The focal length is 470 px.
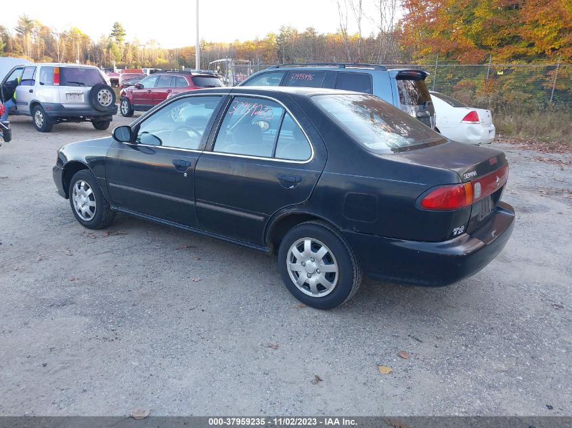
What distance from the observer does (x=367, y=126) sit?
12.4ft

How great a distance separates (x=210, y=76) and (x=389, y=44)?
894 centimetres

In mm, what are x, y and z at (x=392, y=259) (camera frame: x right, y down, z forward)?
(748, 322, 3279)

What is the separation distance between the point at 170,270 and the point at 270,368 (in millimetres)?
1792

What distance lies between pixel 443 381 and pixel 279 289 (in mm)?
1622

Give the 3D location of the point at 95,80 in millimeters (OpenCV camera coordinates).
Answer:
(-5307, -3707, 13031)

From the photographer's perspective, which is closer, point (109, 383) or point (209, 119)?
point (109, 383)

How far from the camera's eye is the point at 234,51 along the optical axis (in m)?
79.4

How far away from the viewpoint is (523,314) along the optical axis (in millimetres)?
3688

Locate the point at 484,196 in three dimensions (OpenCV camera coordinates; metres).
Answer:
(1.45, -0.13, 3.44)

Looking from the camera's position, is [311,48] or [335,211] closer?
[335,211]

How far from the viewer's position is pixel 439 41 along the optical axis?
1825 centimetres

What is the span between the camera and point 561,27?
1550 centimetres

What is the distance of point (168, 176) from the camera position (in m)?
4.45

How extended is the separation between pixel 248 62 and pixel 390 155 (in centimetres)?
2739

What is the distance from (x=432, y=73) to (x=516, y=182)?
12008 mm

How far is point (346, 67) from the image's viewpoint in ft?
25.0

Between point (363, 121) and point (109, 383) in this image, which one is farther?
point (363, 121)

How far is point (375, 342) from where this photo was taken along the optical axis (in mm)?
3303

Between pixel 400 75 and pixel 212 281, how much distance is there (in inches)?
185

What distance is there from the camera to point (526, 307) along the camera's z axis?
3805 mm

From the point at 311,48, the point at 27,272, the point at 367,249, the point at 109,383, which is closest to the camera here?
the point at 109,383

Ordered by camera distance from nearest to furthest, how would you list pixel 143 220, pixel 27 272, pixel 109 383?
pixel 109 383 < pixel 27 272 < pixel 143 220
